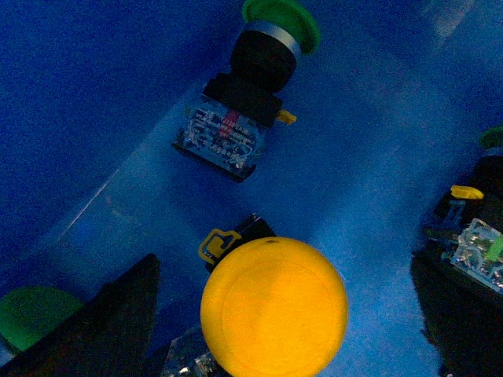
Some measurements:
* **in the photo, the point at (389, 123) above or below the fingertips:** above
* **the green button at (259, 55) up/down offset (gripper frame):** up 0.055 metres
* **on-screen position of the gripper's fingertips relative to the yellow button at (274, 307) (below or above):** above
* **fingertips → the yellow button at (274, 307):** 0.026 metres
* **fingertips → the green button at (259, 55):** 0.083 metres
